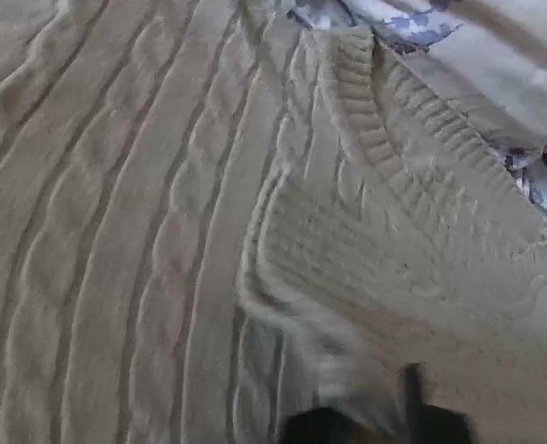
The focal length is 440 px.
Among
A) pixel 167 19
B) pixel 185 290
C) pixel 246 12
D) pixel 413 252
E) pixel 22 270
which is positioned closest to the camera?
pixel 22 270

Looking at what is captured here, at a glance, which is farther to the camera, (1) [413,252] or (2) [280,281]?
(1) [413,252]

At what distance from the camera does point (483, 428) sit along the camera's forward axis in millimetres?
165

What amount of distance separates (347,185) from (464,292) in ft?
0.275

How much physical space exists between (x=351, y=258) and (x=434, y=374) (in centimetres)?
6.1

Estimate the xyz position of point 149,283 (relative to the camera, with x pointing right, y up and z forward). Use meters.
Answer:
(-0.031, -0.014, 0.103)

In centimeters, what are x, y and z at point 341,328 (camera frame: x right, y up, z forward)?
(2.1, -3.3, 13.1)

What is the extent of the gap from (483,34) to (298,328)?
150mm

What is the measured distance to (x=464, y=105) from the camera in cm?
20.1

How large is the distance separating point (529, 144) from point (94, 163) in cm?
23.1

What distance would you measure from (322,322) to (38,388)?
0.272 feet

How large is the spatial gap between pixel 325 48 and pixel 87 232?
4.94 inches

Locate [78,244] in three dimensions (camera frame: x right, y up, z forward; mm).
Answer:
(-46, -4, 95)

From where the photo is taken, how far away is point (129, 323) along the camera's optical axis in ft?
0.317

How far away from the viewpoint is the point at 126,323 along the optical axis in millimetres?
96

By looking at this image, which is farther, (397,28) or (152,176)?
(397,28)

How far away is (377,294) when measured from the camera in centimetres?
15.3

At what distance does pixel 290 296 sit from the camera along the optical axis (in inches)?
5.02

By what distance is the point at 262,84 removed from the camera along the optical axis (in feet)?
0.488

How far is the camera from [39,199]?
9.2 cm

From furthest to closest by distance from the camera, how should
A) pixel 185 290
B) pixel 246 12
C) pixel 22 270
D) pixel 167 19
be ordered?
pixel 246 12, pixel 167 19, pixel 185 290, pixel 22 270

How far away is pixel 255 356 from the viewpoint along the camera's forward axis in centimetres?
11.4

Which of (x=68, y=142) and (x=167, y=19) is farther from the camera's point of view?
(x=167, y=19)
